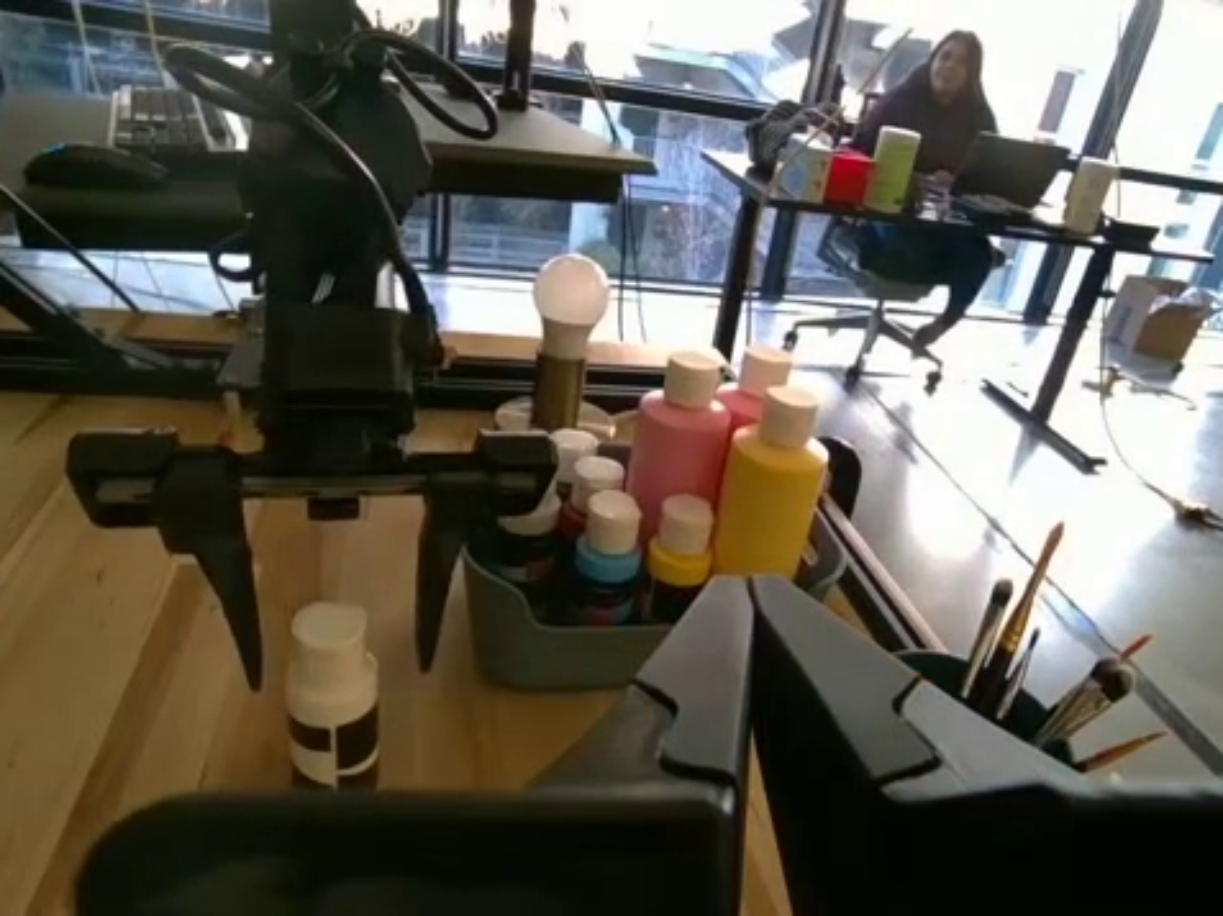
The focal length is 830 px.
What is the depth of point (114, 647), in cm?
41.3
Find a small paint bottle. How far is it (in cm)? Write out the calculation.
Location: (332, 665)
Opposite edges: (288, 696), (378, 696)
Size in the image = 378 - 288 = 90 px
Actual size ≈ 3.2 cm
Distance from the camera = focal length × actual size / size in the image = 830 × 3.2 / 90 = 29.5 cm
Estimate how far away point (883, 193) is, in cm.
236.9
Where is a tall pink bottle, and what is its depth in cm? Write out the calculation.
Location: (683, 422)
Opposite edges: (635, 441), (724, 455)
Size in the image = √((724 - 635)² + (455 - 441)²) = 90 px
Actual size ≈ 4.7 cm
Distance from the camera = focal length × actual size / size in the image = 830 × 4.7 / 90 = 43.3 cm
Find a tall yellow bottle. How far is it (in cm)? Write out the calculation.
Location: (775, 458)
Opposite edges: (726, 474), (819, 494)
Size in the image = √((819 - 726)² + (494 - 474)²) = 95 px
Actual size ≈ 4.8 cm
Distance from the camera = focal length × actual size / size in the image = 830 × 4.8 / 95 = 41.9 cm
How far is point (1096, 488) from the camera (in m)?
2.855
